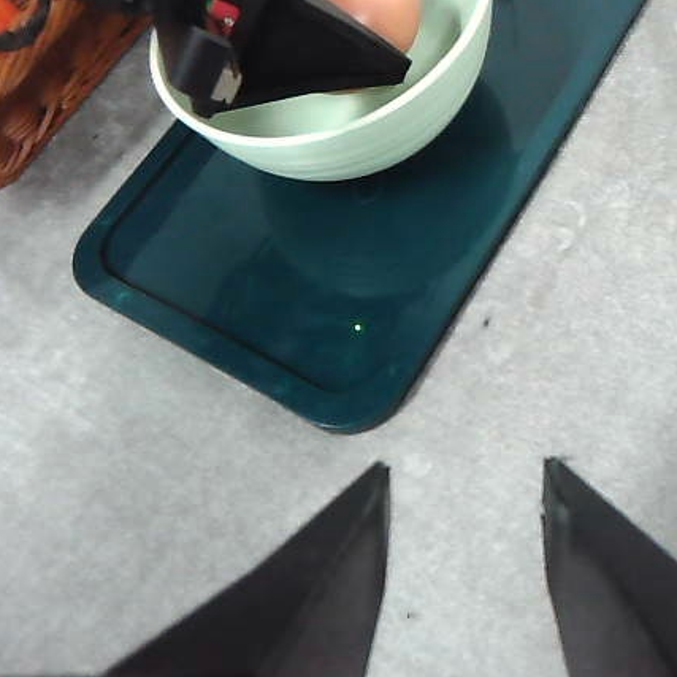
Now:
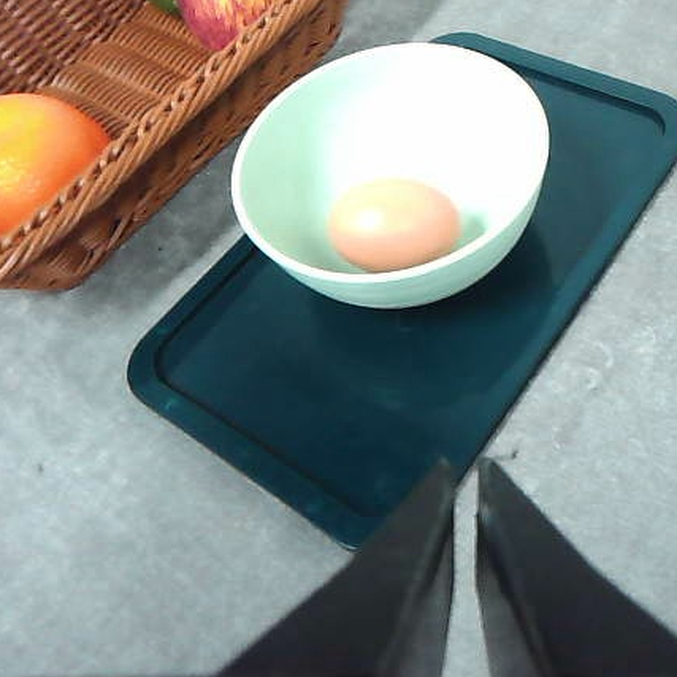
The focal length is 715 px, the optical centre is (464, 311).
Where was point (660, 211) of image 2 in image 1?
[631, 55]
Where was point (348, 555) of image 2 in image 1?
[321, 434]
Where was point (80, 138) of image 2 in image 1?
out of view
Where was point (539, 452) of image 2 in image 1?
[512, 318]
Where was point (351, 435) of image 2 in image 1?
[315, 315]
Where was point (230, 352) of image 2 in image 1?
[180, 240]
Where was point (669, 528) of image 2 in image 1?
[649, 382]
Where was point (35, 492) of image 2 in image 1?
out of view
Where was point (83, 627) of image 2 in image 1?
[56, 525]
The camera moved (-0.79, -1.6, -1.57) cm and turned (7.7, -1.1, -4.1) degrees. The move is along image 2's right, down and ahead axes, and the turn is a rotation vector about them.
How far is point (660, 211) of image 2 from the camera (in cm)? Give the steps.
Match in image 1: (631, 55)
Lens distortion: small
Without the rotation = (631, 55) rotated by (-7.7, 1.1, 4.1) degrees = (653, 170)
Disparity in y = 170 - 211 = -41 px
Pixels from centre = 170 - 311 = -141 px
Depth = (focal length * move down - pixels from centre * move ahead) / disparity = (715 * (-1.6) - (-141) * (-1.57)) / (-41) = (-1144 - 221.37) / (-41) = -1365.37 / (-41) = 33.3 cm
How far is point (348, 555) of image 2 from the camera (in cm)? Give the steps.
Match in image 1: (321, 434)
Lens distortion: small
Without the rotation = (321, 434) rotated by (-7.7, 1.1, 4.1) degrees = (319, 525)
Disparity in y = 525 - 555 = -30 px
Pixels from centre = 525 - 311 = 214 px
Depth = (focal length * move down - pixels from centre * move ahead) / disparity = (715 * (-1.6) - 214 * (-1.57)) / (-30) = (-1144 - (-335.98)) / (-30) = -808.02 / (-30) = 26.9 cm
